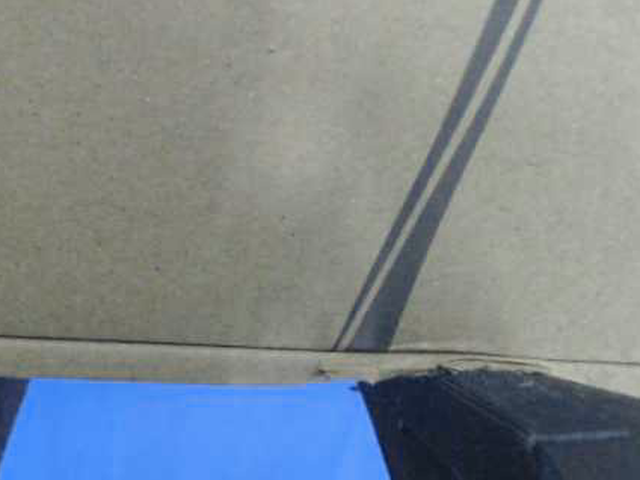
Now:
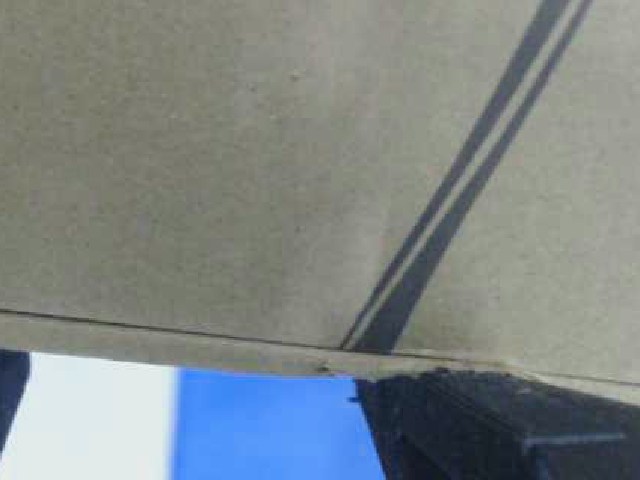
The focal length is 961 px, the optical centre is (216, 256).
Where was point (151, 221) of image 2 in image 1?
moved
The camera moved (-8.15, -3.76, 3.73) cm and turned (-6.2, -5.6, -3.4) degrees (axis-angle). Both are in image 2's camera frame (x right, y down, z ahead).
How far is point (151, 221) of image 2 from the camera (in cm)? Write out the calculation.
Same point in image 1: it moved, so can't triangulate
Depth by eye ≈ 13.2 cm
